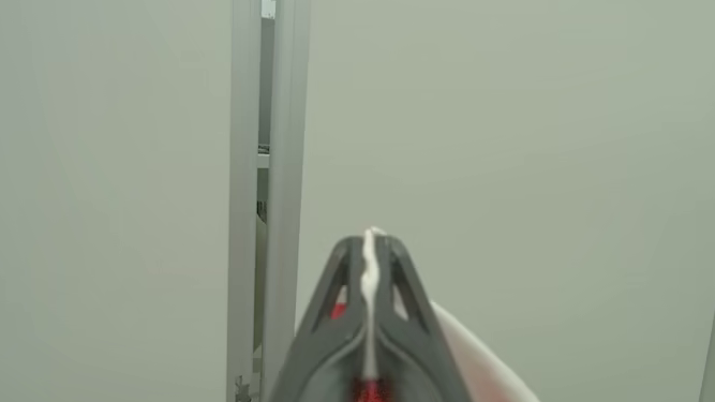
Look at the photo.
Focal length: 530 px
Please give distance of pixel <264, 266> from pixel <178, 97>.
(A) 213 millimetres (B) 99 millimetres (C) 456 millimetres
(A)
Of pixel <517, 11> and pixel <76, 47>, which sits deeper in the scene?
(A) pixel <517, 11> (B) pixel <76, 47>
(A)
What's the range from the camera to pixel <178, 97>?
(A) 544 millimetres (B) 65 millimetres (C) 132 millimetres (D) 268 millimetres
(A)
